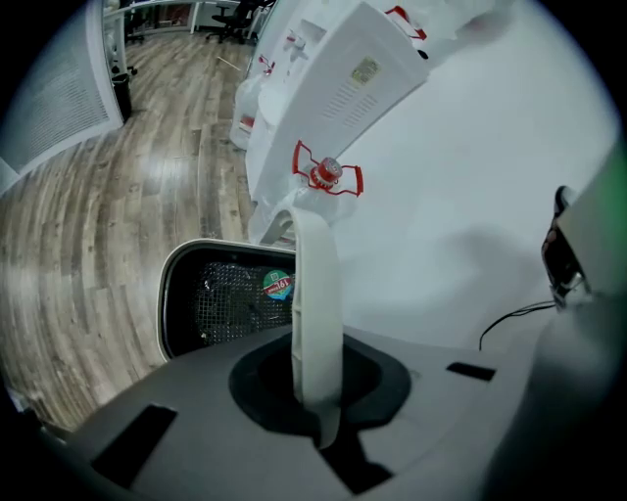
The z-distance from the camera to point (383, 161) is 40 cm.
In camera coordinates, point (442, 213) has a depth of 30 cm.
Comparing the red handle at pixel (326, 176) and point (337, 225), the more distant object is point (337, 225).
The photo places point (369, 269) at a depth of 53 cm.
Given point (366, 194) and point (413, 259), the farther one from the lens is point (366, 194).
